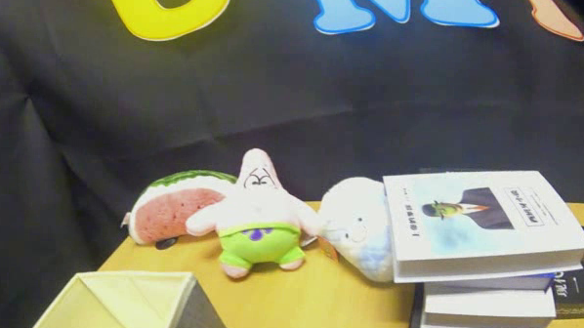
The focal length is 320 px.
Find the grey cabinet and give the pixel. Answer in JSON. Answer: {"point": null}
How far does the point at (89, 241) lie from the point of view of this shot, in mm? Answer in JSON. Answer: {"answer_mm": 962}
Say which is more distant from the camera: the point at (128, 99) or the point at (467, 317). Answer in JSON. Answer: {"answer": "point at (128, 99)"}
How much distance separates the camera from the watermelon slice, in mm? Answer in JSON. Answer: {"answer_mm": 592}
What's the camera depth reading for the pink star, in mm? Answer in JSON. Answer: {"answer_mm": 474}
